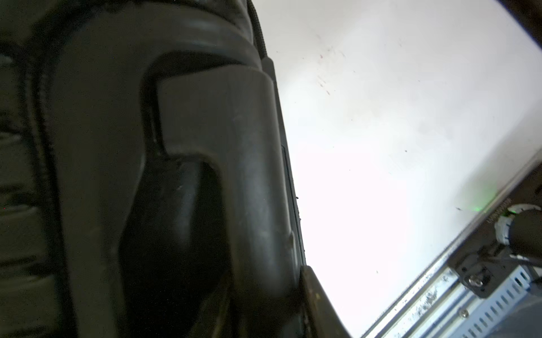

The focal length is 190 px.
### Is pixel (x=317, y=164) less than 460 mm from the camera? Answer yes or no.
yes

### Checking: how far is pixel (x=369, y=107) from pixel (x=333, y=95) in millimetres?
roughly 52 mm

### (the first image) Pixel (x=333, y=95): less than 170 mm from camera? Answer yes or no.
no

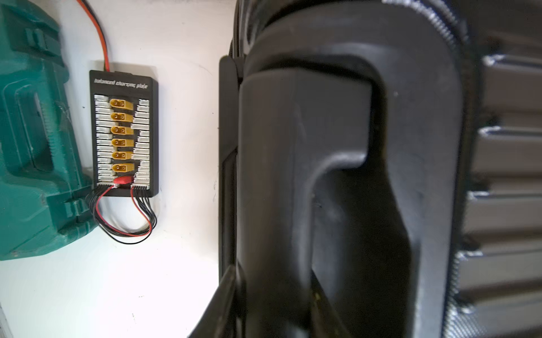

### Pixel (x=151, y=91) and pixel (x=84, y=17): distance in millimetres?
roughly 109 mm

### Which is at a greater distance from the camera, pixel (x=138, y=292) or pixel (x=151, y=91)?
pixel (x=138, y=292)

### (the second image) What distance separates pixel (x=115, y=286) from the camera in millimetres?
roughly 264 mm

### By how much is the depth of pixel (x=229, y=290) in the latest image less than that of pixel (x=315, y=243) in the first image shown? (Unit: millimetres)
190 mm

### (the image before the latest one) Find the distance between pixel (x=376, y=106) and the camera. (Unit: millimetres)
roughly 255 mm

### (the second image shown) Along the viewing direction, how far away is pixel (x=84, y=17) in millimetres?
roughly 220 mm

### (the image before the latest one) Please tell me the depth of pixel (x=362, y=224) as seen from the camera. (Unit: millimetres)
roughly 264 mm

